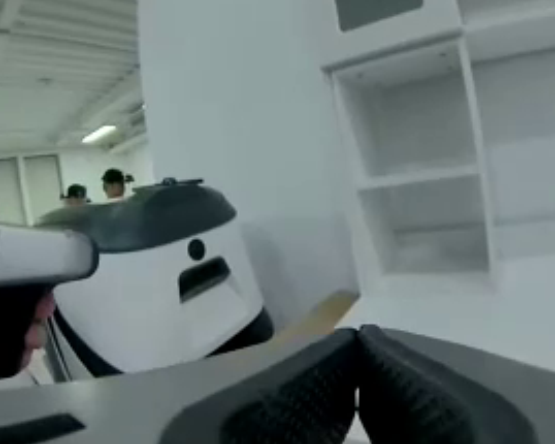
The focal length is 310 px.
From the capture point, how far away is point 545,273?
0.516 meters

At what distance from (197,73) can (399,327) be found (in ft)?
4.025

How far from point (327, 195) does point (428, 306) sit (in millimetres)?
506

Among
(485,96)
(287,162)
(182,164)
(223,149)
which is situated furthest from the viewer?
(182,164)

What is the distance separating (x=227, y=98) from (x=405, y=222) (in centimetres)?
80.9

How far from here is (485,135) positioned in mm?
654

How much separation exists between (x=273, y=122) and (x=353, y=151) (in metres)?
0.478

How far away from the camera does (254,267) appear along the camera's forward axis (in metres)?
1.267

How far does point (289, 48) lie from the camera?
0.936 m

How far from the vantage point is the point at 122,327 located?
0.698 m

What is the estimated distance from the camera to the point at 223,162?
4.099ft

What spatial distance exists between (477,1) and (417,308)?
0.774 meters

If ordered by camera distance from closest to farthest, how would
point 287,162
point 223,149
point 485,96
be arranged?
point 485,96, point 287,162, point 223,149

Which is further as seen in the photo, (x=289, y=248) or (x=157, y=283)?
(x=289, y=248)

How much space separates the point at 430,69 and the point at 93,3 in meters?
2.790

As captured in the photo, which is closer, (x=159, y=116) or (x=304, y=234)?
(x=304, y=234)

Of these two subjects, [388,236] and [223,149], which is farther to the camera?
[223,149]

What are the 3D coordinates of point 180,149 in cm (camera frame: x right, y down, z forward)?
(-45.1, -31.8, 141.7)

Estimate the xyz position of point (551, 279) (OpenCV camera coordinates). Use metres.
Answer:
(0.549, 0.145, 0.487)

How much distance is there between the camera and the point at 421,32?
46.4 cm

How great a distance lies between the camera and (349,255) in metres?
0.983

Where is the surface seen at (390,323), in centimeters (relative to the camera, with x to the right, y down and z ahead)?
(20.8, 20.0, 56.5)

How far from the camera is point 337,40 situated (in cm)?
57.3
